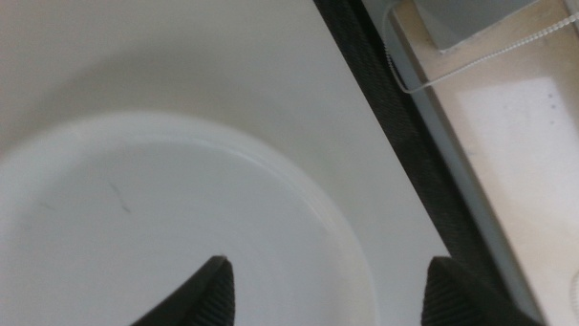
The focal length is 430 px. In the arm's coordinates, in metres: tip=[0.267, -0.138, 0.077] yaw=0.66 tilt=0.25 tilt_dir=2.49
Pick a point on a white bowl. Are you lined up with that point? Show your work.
White bowl: pixel (143, 229)
Going straight down, the gripper lands at: (331, 219)
Offset right in the image ≈ -0.082 m
Offset up in the image ≈ -0.003 m
Image right, in the arm's axes = (cos(yaw), sin(yaw)) = (cos(0.66), sin(0.66)) = (0.790, 0.613)
Image up, in the arm's axes = (-sin(yaw), cos(yaw)) = (-0.613, 0.790)
Move = offset right × image right + offset up × image up = -0.082 × (0.790, 0.613) + (-0.003) × (-0.613, 0.790) = (-0.063, -0.053) m
Goal = tip + move = (0.267, -0.138) + (-0.063, -0.053) = (0.204, -0.191) m
Length of the move = √((-0.063)² + (-0.053)²) = 0.082 m
Lined up (within 0.02 m)? 0.082 ≥ 0.02, so no
